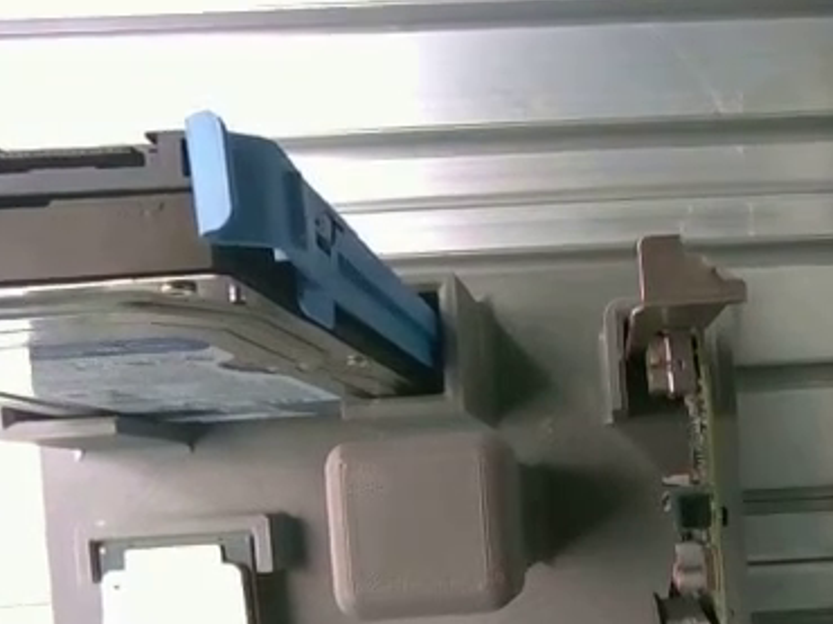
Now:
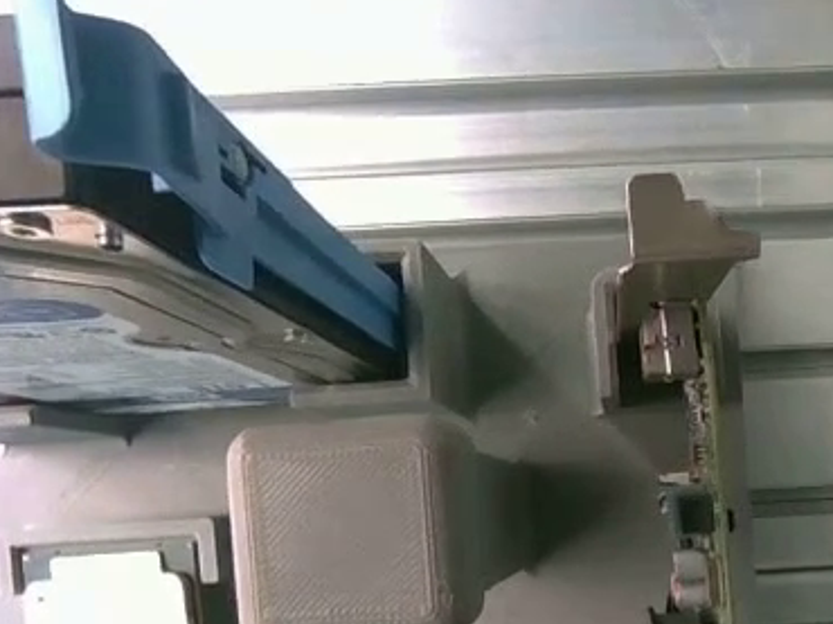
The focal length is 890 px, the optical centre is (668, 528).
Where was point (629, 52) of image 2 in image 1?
[635, 99]
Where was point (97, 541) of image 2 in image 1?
[165, 536]
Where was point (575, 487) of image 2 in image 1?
[587, 488]
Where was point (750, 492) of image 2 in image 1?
[743, 491]
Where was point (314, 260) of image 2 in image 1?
[374, 298]
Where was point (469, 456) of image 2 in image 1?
[513, 466]
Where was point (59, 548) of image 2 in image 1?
[132, 542]
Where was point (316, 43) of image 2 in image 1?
[356, 92]
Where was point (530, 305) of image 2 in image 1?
[547, 325]
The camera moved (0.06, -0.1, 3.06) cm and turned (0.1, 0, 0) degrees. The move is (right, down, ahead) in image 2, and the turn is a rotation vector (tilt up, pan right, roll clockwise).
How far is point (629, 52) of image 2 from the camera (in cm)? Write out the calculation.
Match in image 1: (635, 99)
Lens distortion: small
Without the rotation = (635, 99) rotated by (-0.1, 0, 0) degrees = (635, 101)
Shift in y = 101 - 52 = 49 px
Pixels from centre = 101 - 528 = -427 px
Depth = (focal length · move down - pixels from centre · move ahead) / shift = (890 · (-0.1) - (-427) · 3.06) / 49 = (-89 - (-1306.62)) / 49 = 1217.62 / 49 = 24.8 cm
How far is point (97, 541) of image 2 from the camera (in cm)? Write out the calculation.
Match in image 1: (165, 536)
Lens distortion: small
Without the rotation = (165, 536) rotated by (-0.1, 0, 0) degrees = (165, 538)
Shift in x = 165 - 97 = 68 px
Pixels from centre = 165 - 668 = -503 px
Depth = (focal length · move right - pixels from centre · move ahead) / shift = (890 · 0.06 - (-503) · 3.06) / 68 = (53.4 - (-1539.18)) / 68 = 1592.58 / 68 = 23.4 cm
